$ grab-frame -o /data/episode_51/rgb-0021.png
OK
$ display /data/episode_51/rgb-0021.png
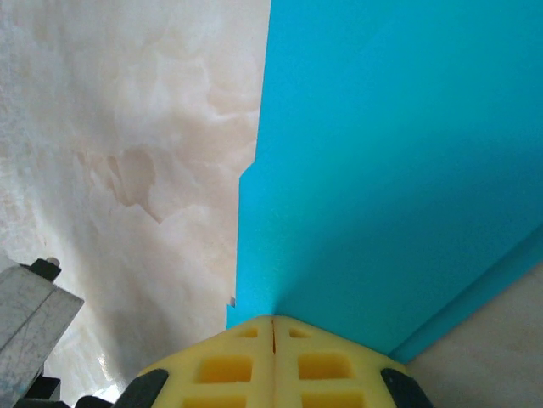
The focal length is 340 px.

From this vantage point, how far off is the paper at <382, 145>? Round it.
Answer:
about 6 cm
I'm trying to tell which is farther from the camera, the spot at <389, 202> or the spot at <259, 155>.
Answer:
the spot at <259, 155>
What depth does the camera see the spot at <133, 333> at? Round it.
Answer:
about 16 cm
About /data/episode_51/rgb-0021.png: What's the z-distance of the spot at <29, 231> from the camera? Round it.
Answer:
about 27 cm
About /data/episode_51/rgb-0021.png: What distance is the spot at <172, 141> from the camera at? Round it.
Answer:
about 11 cm
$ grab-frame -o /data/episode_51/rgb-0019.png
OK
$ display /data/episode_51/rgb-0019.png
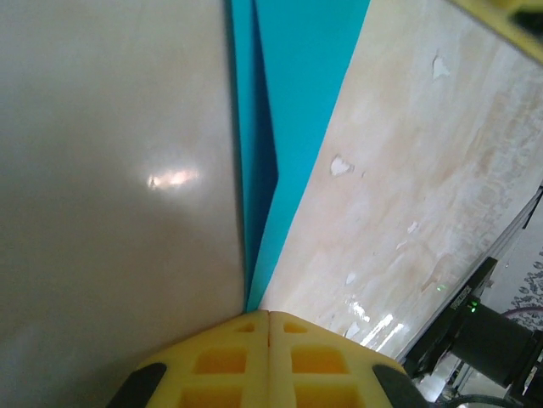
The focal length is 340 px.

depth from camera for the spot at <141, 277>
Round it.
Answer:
about 6 cm
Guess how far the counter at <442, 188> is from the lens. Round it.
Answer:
about 16 cm
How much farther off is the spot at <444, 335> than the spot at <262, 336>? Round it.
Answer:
about 26 cm
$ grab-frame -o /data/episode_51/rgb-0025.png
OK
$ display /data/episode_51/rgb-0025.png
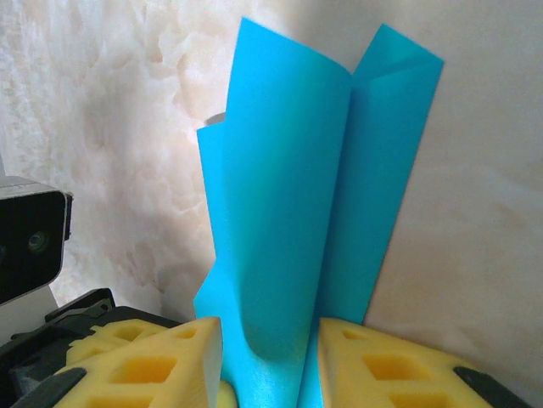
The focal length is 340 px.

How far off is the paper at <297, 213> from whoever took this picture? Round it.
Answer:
about 8 cm
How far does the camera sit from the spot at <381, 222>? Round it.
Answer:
about 8 cm
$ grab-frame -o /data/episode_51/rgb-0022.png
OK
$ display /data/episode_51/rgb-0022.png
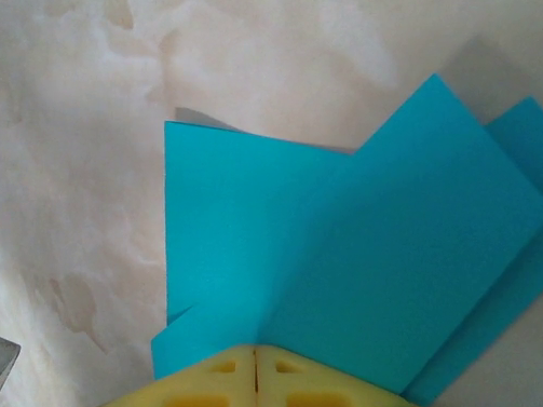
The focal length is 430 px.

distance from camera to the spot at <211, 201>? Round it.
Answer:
about 9 cm
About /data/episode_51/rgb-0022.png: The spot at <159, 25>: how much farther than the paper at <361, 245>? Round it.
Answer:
about 2 cm
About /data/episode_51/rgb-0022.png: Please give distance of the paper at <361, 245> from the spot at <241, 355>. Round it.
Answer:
about 3 cm
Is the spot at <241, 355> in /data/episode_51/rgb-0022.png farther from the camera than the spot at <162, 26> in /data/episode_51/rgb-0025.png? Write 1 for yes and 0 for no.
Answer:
0
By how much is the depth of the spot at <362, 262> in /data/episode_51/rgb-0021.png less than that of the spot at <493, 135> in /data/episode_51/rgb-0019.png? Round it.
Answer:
12 cm
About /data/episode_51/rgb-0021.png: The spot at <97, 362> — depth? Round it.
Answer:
about 21 cm
